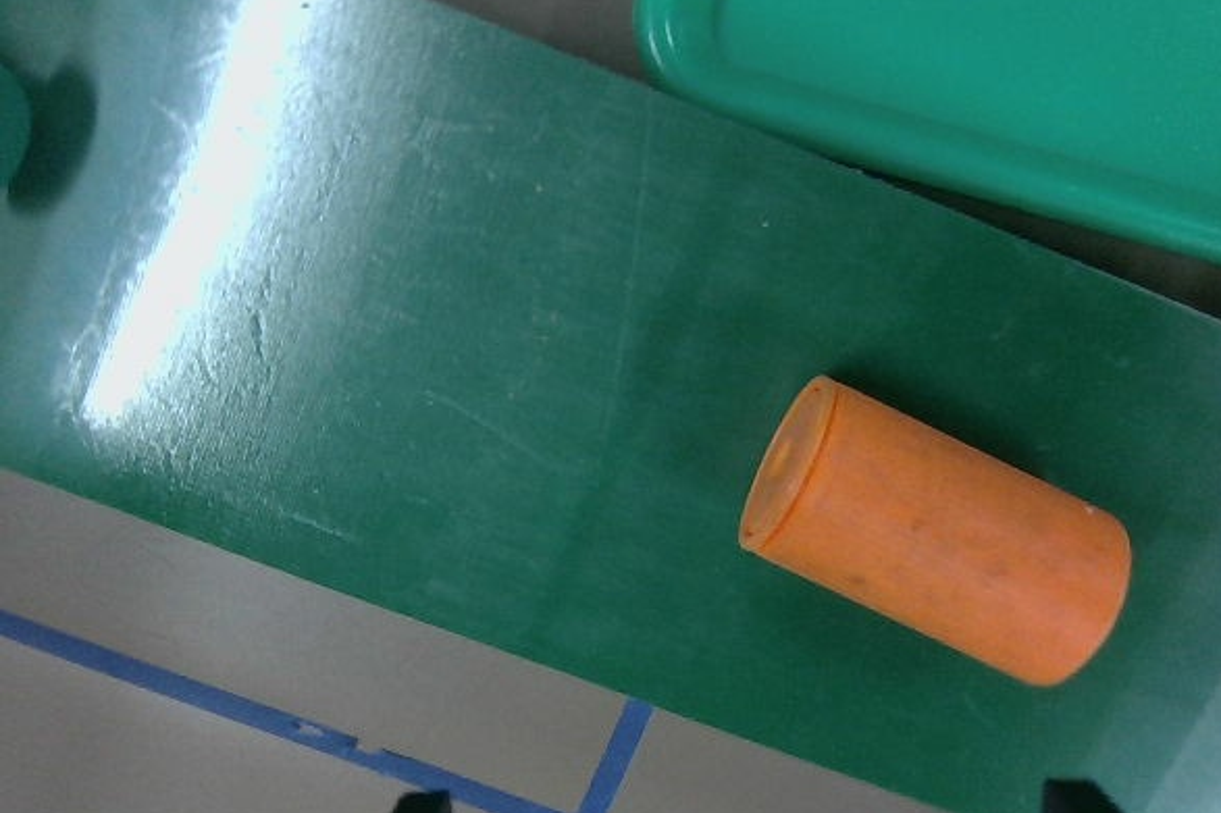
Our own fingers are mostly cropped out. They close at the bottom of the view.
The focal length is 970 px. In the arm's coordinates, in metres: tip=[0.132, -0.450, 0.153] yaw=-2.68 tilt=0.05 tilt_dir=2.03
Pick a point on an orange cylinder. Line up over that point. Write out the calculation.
Orange cylinder: at (870, 502)
Going straight down, the gripper lands at: (714, 612)
Offset right in the picture ≈ 0.035 m
Offset up in the picture ≈ 0.037 m
Picture right, in the arm's axes = (cos(yaw), sin(yaw)) = (cos(-2.68), sin(-2.68)) = (-0.895, -0.445)
Picture up, in the arm's axes = (-sin(yaw), cos(yaw)) = (0.445, -0.895)
Move = offset right × picture right + offset up × picture up = 0.035 × (-0.895, -0.445) + 0.037 × (0.445, -0.895) = (-0.015, -0.049) m
New position = tip + move = (0.132, -0.450) + (-0.015, -0.049) = (0.117, -0.499) m
Distance to move = √((-0.015)² + (-0.049)²) = 0.051 m
Lined up before the move (within 0.02 m)? 0.051 ≥ 0.02, so no
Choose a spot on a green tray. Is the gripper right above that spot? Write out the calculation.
Green tray: at (1145, 100)
Going straight down, the gripper lands at: (714, 612)
Offset right in the picture ≈ 0.135 m
Offset up in the picture ≈ 0.139 m
Picture right, in the arm's axes = (cos(yaw), sin(yaw)) = (cos(-2.68), sin(-2.68)) = (-0.895, -0.445)
Picture up, in the arm's axes = (-sin(yaw), cos(yaw)) = (0.445, -0.895)
Move = offset right × picture right + offset up × picture up = 0.135 × (-0.895, -0.445) + 0.139 × (0.445, -0.895) = (-0.059, -0.184) m
New position = tip + move = (0.132, -0.450) + (-0.059, -0.184) = (0.073, -0.634) m
Distance to move = √((-0.059)² + (-0.184)²) = 0.193 m
Lined up (within 0.02 m)? 0.193 ≥ 0.02, so no
